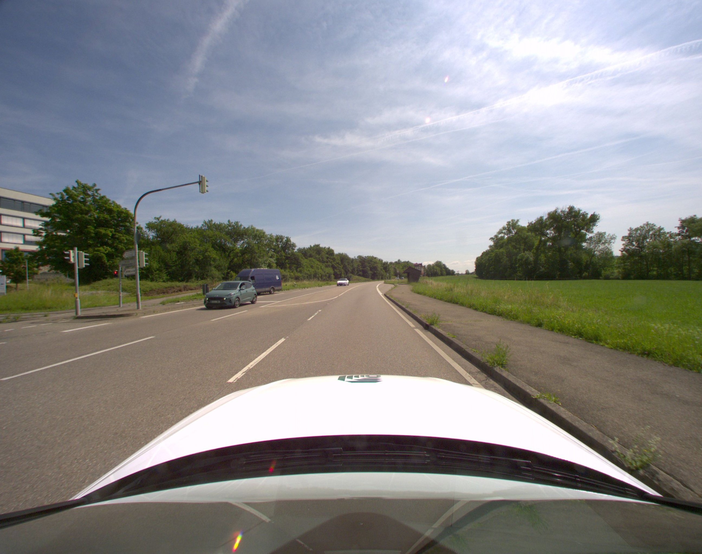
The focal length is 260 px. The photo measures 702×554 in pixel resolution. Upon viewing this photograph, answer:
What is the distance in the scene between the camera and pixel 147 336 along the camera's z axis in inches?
288

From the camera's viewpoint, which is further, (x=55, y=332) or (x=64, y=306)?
(x=64, y=306)

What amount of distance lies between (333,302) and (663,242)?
96.0 m

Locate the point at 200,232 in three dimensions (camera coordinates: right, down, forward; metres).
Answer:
(-26.09, -7.13, 44.18)

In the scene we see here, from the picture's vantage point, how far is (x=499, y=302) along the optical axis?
9.59 meters

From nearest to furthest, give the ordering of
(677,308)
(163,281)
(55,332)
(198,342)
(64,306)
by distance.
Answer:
(198,342)
(55,332)
(677,308)
(64,306)
(163,281)

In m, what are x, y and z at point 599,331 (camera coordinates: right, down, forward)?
(4.69, 1.07, 5.05)

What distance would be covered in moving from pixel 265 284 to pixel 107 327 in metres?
18.4

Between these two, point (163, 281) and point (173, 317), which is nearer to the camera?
point (173, 317)

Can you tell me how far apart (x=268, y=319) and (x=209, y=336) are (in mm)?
3120

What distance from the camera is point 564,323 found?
19.4ft

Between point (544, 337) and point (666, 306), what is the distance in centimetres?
1243

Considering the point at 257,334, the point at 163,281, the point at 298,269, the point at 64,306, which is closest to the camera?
the point at 257,334

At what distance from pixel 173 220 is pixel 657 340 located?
1865 inches

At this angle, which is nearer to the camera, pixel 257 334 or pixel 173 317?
pixel 257 334

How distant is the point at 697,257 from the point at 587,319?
277 ft

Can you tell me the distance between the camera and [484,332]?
20.1ft

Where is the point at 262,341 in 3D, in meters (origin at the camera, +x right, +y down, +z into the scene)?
(-2.28, 1.59, 6.37)

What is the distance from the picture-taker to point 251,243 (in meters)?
46.9

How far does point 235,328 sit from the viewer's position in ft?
27.6

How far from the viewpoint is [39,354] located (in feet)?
18.5

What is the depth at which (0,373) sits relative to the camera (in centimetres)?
450

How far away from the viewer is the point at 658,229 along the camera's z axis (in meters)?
73.5
